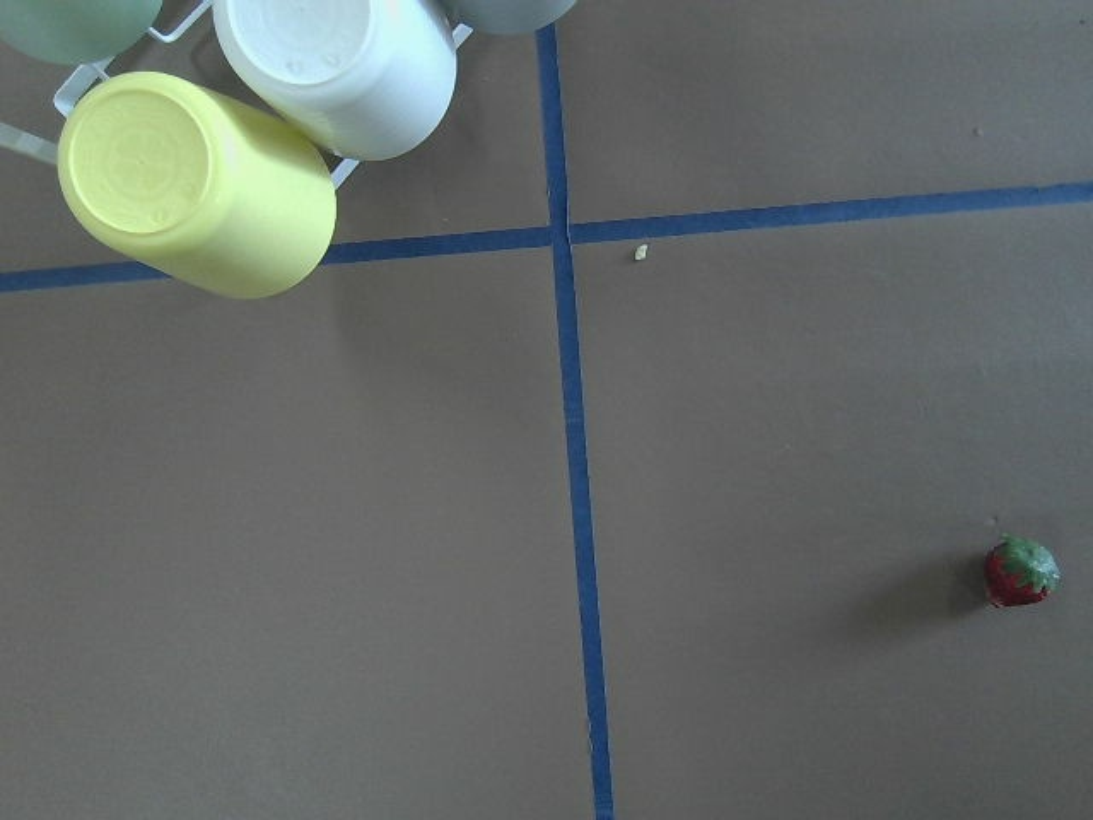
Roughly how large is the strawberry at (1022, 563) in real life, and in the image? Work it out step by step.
Actual size ≈ 3.1 cm
Edges: (1022, 538), (1022, 605)
Apparent size = 605 - 538 = 67 px
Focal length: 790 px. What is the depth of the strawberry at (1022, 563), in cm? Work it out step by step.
Distance = focal length * actual size / apparent size = 790 * 3.1 / 67 = 36.6 cm
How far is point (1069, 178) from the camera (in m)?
0.384
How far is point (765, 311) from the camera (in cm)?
39.4
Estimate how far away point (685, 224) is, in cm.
39.2
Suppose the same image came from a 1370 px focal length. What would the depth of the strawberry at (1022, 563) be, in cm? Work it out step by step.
Distance = focal length * actual size / apparent size = 1370 * 3.1 / 67 = 63.4 cm
